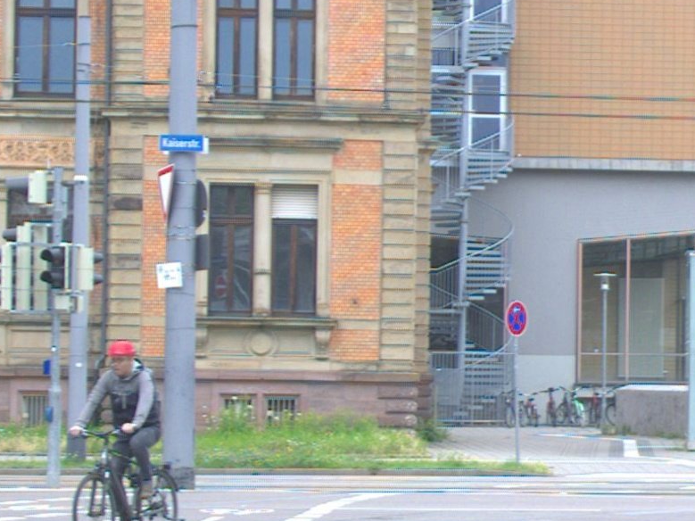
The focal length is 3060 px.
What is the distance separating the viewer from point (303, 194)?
60798mm

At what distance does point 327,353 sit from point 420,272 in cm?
243

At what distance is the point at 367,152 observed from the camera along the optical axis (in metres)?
60.6

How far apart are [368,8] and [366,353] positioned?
22.3ft

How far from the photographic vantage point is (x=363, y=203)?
6056 centimetres

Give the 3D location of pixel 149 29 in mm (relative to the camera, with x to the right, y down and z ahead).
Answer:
(-3882, -4496, 60556)

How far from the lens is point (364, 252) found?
60.6 metres

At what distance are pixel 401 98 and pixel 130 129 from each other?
546 cm

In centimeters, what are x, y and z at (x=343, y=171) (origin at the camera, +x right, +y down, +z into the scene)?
(-7, -175, 6064)

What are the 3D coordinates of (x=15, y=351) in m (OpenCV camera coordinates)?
(-6.57, 1.78, 60.94)

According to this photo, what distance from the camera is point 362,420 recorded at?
5906cm

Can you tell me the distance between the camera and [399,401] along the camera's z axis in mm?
60420

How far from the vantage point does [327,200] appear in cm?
6080

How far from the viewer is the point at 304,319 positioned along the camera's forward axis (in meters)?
60.3

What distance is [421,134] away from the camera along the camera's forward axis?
199 feet

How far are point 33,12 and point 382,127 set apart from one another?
732 centimetres
